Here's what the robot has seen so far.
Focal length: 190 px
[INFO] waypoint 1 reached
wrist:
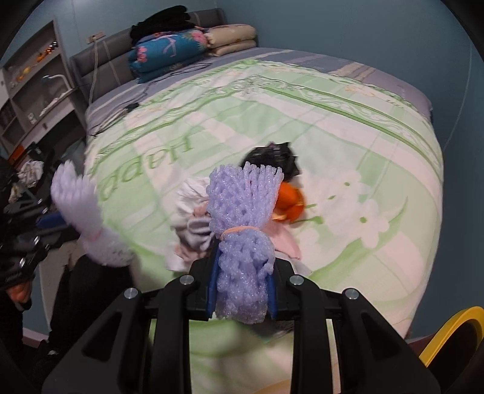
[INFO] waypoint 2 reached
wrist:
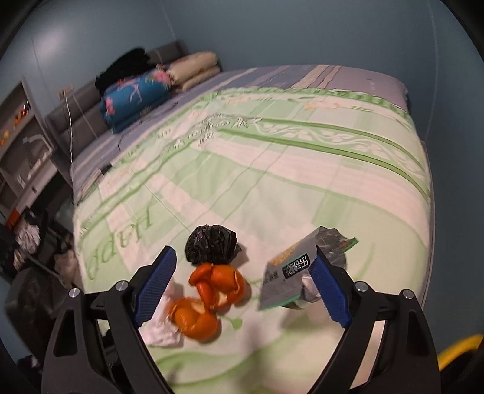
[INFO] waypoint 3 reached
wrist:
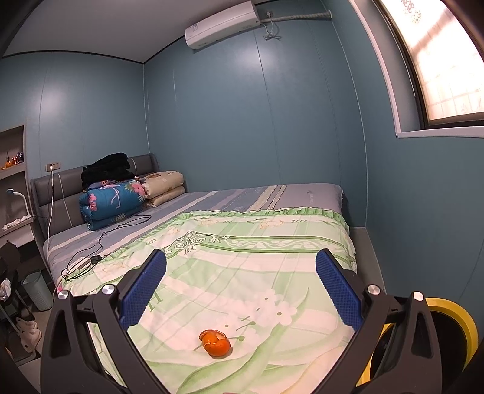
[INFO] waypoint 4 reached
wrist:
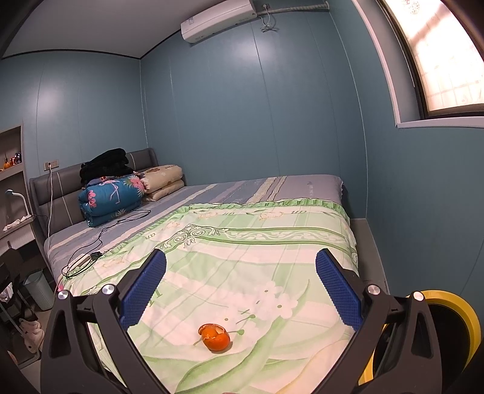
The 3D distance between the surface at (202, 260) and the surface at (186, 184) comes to 1900 mm.
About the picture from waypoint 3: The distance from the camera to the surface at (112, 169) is 1457 mm.
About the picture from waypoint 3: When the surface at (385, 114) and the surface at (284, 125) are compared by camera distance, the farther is the surface at (284, 125).
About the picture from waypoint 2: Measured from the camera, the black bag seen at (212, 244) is 217 mm away.
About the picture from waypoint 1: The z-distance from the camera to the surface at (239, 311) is 85 mm.
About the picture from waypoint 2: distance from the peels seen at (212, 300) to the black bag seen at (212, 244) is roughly 69 mm
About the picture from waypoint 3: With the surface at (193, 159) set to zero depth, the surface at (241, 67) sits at -559 mm.
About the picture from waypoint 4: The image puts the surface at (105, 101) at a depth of 1719 mm.
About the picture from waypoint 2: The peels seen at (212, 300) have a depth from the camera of 193 mm.
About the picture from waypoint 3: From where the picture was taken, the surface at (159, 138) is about 2355 mm away.
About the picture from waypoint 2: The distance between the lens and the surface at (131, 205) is 412 mm.
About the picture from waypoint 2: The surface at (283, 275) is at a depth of 136 mm.
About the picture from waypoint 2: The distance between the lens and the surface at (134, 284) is 75 mm.
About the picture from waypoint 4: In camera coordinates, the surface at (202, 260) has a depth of 574 mm.
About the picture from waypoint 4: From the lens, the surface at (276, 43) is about 1357 mm away.
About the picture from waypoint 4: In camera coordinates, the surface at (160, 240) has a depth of 768 mm.
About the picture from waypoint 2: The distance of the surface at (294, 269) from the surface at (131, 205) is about 428 mm.
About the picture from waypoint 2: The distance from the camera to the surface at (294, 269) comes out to 129 mm.
